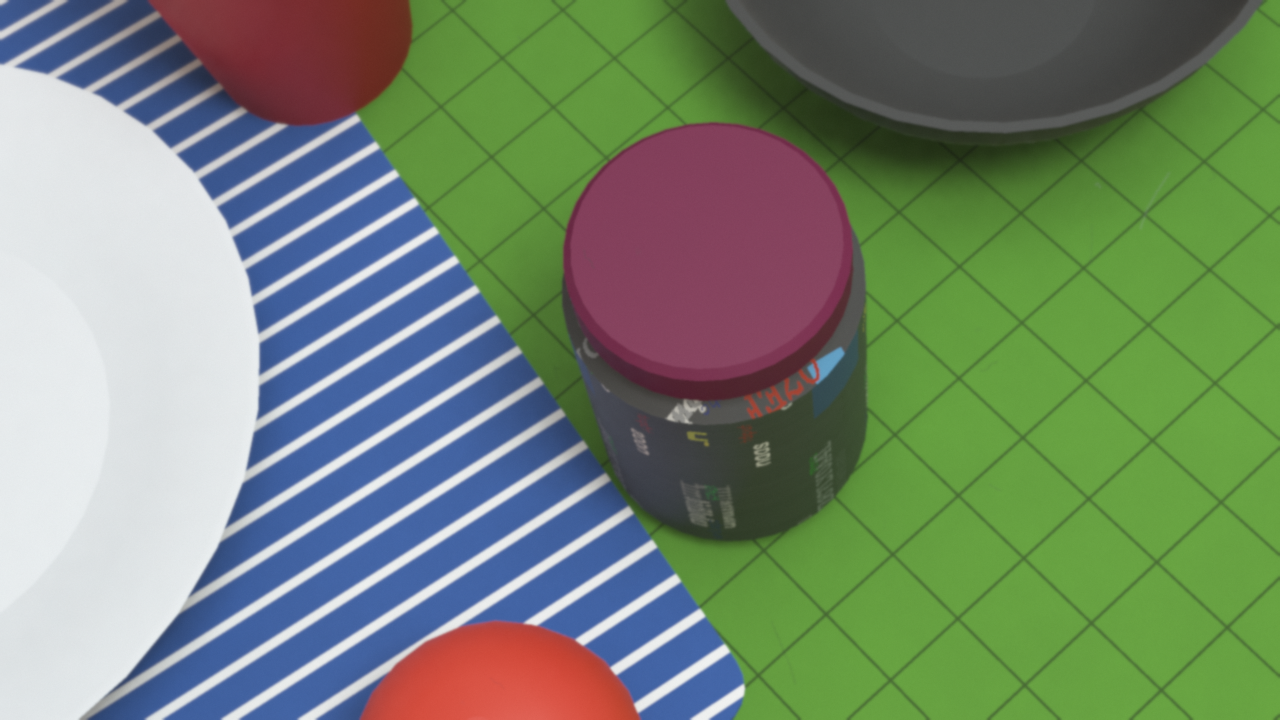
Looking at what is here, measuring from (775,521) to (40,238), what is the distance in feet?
0.749

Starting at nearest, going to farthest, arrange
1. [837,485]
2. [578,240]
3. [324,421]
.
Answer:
1. [578,240]
2. [837,485]
3. [324,421]

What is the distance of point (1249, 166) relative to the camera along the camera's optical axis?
0.571 metres

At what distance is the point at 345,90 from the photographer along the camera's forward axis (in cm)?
59.2

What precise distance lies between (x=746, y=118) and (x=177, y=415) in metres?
0.179

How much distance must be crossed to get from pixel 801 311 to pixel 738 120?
0.154 meters

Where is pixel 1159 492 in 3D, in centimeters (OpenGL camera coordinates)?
(13.4, -3.4, -53.5)

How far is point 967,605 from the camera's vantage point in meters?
0.528

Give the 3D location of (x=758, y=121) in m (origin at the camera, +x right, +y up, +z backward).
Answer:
(0.034, 0.068, -0.593)

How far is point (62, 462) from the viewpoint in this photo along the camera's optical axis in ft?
1.856

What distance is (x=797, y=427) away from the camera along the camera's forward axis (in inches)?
18.84

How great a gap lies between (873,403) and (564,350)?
3.37 inches

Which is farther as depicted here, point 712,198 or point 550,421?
point 550,421

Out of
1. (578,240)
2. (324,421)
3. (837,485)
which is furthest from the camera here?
(324,421)

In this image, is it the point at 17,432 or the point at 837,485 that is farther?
the point at 17,432

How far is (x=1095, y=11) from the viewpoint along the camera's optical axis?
0.591 m

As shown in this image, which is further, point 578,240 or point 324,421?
point 324,421

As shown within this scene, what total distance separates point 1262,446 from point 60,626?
0.315 meters

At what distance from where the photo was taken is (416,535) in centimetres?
55.0

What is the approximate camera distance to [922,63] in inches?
23.23

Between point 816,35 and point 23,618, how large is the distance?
0.879ft

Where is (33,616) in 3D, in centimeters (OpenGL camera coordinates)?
(-15.9, -6.7, -54.5)

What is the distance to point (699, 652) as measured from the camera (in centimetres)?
52.9
